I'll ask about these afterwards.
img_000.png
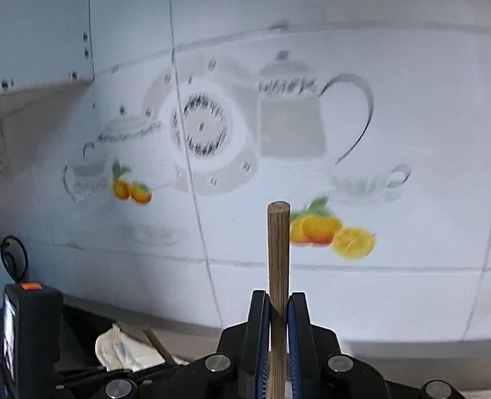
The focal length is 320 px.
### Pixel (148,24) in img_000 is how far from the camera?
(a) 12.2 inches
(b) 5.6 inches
(a) 12.2 inches

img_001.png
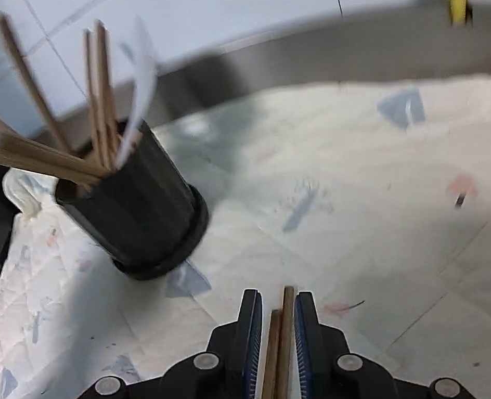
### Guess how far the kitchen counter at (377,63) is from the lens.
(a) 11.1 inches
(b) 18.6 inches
(a) 11.1 inches

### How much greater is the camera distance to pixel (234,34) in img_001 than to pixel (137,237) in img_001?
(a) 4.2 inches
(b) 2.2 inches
(b) 2.2 inches

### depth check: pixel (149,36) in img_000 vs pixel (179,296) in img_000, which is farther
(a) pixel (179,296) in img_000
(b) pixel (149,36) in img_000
(a) pixel (179,296) in img_000

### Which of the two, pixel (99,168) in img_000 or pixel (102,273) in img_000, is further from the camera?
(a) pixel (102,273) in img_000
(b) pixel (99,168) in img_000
(a) pixel (102,273) in img_000

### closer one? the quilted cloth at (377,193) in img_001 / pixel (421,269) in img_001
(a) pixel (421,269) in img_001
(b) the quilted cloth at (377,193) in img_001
(a) pixel (421,269) in img_001

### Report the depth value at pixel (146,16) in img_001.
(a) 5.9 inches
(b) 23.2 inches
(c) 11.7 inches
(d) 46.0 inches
(c) 11.7 inches

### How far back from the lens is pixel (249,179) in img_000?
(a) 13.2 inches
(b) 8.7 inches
(a) 13.2 inches

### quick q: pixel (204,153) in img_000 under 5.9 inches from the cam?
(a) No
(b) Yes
(a) No

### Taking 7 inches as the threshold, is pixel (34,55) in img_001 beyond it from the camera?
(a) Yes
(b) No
(a) Yes

